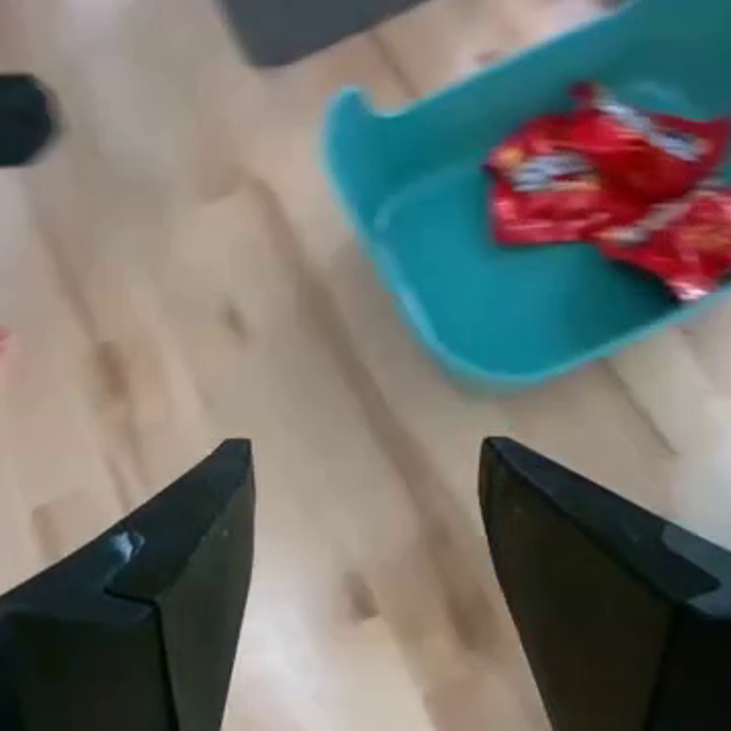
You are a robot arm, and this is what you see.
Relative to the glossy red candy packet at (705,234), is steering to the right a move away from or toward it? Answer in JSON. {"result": "toward"}
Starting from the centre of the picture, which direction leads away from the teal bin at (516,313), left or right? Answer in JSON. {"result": "left"}
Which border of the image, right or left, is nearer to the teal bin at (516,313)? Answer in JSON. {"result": "right"}
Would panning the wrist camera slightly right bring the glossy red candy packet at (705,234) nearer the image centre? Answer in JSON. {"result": "yes"}
